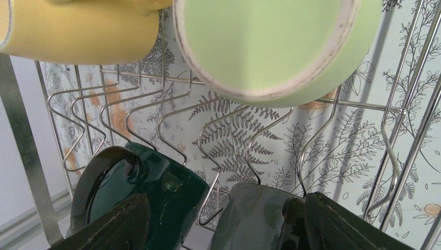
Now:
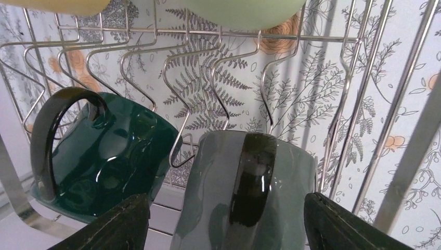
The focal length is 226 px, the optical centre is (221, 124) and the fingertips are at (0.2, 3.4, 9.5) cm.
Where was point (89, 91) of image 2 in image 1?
[129, 152]
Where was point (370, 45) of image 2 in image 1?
[413, 109]
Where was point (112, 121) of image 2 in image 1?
[145, 176]
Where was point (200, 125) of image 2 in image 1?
[227, 168]
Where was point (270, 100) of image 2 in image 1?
[300, 152]
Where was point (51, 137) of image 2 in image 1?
[93, 192]
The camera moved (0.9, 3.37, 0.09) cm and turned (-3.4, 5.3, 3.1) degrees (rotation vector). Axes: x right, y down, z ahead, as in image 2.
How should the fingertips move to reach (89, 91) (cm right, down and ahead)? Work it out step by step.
In image 1: (129, 152)
Lens distortion: small
Corrected for the turn = (129, 152) rotated by (3.4, -5.3, -3.1) degrees = (106, 145)
Parallax in y = 145 - 91 = 54 px
Pixels from centre = 145 - 124 = 21 px
Depth = (focal length × move down - pixels from centre × move ahead) / parallax = (226 × 3.37 - 21 × 0.09) / 54 = (761.62 - 1.89) / 54 = 759.73 / 54 = 14.1 cm
Right of the camera = (x - centre x) × depth / focal length = (89 - 221) × 14.1 / 226 = -8.2 cm
Down from the camera = (y - centre y) × depth / focal length = (91 - 124) × 14.1 / 226 = -2.1 cm
From the fingertips = (right, down, depth) - fingertips = (-8.2, -2.1, 14.1) - (0.2, 3.4, 9.5) = (-8.4, -5.5, 4.6) cm
Would the fingertips close on that exact spot? no
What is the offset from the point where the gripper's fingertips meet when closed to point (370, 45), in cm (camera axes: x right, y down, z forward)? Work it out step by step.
In image 1: (413, 109)
Lens distortion: small
Corrected for the turn = (413, 109) rotated by (3.4, -5.3, -3.1) degrees = (379, 88)
Parallax in y = 88 - 45 = 43 px
Pixels from centre = 88 - 124 = -36 px
Depth = (focal length × move down - pixels from centre × move ahead) / parallax = (226 × 3.37 - (-36) × 0.09) / 43 = (761.62 - (-3.24)) / 43 = 764.86 / 43 = 17.8 cm
Right of the camera ≈ 11.9 cm
Down from the camera ≈ -6.3 cm
From the fingertips = (right, down, depth) - fingertips = (11.9, -6.3, 17.8) - (0.2, 3.4, 9.5) = (11.7, -9.7, 8.3) cm
Would the fingertips close on that exact spot? no
